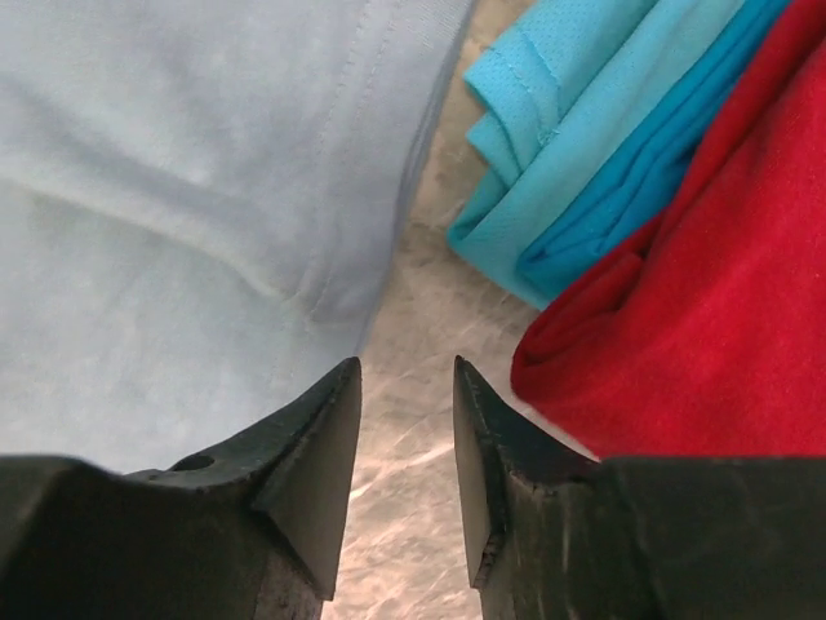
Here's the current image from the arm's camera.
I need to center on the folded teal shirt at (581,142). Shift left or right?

right

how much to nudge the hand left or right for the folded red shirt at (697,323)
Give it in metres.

right by 0.064 m

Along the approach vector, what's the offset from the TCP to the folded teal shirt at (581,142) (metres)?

0.037 m

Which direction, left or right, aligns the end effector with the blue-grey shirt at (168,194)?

left

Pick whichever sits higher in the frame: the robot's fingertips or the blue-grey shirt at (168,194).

the blue-grey shirt at (168,194)

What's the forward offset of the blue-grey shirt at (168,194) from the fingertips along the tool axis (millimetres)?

16 mm

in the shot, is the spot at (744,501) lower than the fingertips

yes

